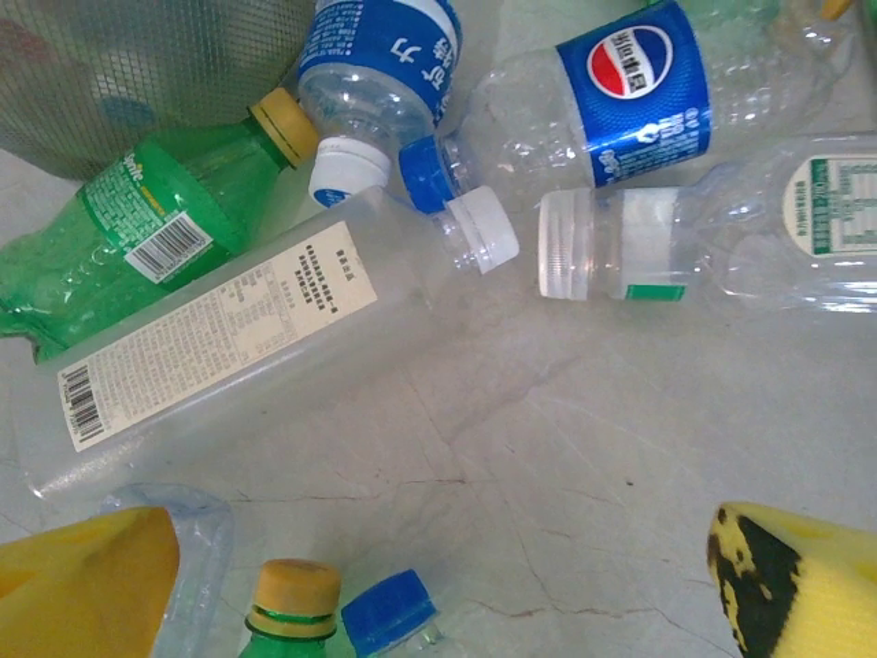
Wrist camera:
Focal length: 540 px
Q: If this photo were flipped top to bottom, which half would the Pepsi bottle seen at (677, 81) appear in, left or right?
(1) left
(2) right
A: 2
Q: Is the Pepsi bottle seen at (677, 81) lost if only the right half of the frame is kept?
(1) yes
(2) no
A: 2
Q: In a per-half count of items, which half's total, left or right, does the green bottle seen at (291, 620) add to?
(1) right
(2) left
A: 2
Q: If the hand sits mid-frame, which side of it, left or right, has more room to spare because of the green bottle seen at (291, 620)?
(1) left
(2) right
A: 2
